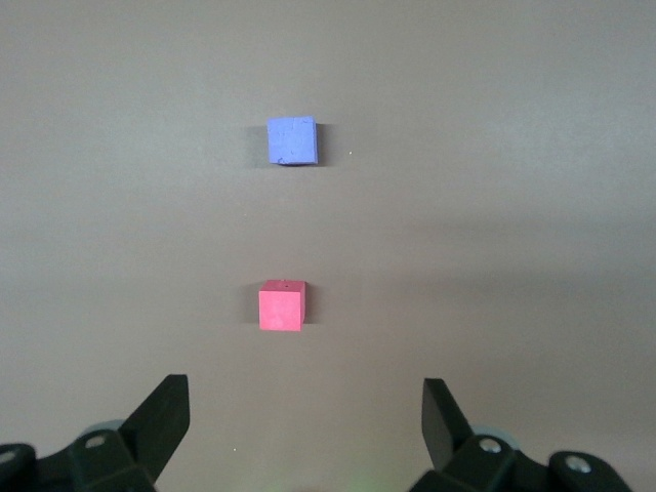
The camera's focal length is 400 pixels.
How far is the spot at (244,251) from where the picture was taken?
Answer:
Approx. 615 millimetres.
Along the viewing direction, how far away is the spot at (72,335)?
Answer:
Approx. 652 millimetres.
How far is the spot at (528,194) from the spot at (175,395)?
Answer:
Approx. 579 millimetres.
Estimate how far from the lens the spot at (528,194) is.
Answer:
Approx. 583 millimetres.
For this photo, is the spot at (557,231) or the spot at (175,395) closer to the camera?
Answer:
The spot at (175,395).
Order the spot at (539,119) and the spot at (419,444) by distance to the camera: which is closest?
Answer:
The spot at (539,119).
